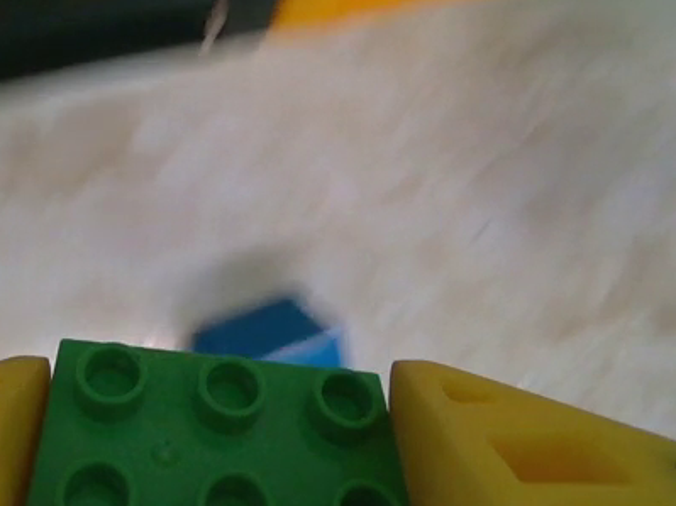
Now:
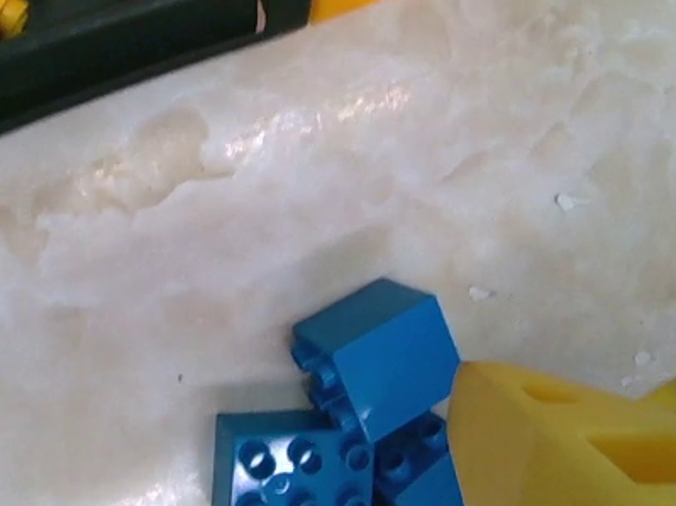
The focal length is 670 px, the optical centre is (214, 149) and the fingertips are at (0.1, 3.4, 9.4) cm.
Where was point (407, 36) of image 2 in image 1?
[374, 50]
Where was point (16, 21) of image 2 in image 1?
out of view
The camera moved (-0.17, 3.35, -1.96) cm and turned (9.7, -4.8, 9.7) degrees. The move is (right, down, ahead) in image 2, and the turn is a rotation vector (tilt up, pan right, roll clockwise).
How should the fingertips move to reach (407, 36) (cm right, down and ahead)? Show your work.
Match in image 1: (374, 50)
Lens distortion: small
Corrected for the turn = (374, 50) rotated by (-9.7, 4.8, -9.7) degrees = (422, 132)
Shift in y = 132 - 36 = 96 px
Pixels from centre = 132 - 149 = -17 px
Depth = (focal length * move down - pixels from centre * move ahead) / shift = (670 * 3.35 - (-17) * (-1.96)) / 96 = (2244.5 - 33.32) / 96 = 2211.18 / 96 = 23.0 cm
Right of the camera = (x - centre x) * depth / focal length = (407 - 214) * 23.0 / 670 = 6.6 cm
Down from the camera = (y - centre y) * depth / focal length = (36 - 149) * 23.0 / 670 = -3.9 cm
Offset = (right, down, depth) - fingertips = (6.6, -3.9, 23.0) - (0.1, 3.4, 9.4) = (6.5, -7.3, 13.6) cm
Would closing now pinch that exact spot? no
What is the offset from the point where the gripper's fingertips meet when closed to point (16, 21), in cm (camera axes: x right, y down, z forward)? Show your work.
Match in image 1: out of view, so can't triangulate
Depth by eye ~ 17.4 cm
Right of the camera = (x - centre x) * depth / focal length = (16 - 214) * 17.4 / 670 = -5.1 cm
Down from the camera = (y - centre y) * depth / focal length = (21 - 149) * 17.4 / 670 = -3.3 cm
Offset = (right, down, depth) - fingertips = (-5.1, -3.3, 17.4) - (0.1, 3.4, 9.4) = (-5.2, -6.7, 8.0) cm
Would closing now pinch that exact spot? no
